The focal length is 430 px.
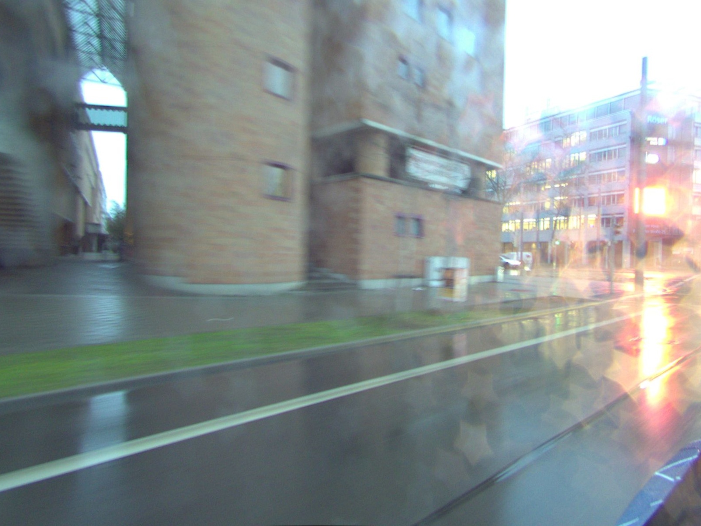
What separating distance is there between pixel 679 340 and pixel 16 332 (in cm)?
1205

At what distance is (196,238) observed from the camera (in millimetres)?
13246

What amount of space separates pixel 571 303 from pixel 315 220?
10.4m

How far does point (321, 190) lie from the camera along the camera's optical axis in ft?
62.7

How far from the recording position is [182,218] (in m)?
13.3

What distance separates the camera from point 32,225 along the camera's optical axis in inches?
573

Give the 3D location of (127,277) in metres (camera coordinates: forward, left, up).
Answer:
(15.00, 7.95, -0.49)

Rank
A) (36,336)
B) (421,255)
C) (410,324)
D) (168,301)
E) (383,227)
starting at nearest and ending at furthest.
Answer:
(36,336) < (410,324) < (168,301) < (383,227) < (421,255)

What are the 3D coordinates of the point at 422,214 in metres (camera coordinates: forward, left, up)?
(20.11, -3.23, 2.12)

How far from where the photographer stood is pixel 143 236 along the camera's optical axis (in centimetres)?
1415

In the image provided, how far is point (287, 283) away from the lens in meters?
14.8

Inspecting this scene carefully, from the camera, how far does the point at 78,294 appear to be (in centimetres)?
1127

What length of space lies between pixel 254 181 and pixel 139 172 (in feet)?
13.7

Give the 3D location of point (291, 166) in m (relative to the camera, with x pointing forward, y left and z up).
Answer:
(14.84, 2.04, 3.21)

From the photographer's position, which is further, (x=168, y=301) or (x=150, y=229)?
(x=150, y=229)

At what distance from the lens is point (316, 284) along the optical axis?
639 inches

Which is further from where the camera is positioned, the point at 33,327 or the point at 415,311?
the point at 415,311

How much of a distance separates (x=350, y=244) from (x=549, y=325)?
8.92m

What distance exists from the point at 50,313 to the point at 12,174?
6421 millimetres

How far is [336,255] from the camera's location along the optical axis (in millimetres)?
18419

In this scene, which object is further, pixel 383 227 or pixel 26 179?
pixel 383 227

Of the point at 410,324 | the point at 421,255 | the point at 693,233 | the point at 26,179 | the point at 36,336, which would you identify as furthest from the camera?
the point at 693,233

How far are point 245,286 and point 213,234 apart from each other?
6.07 feet
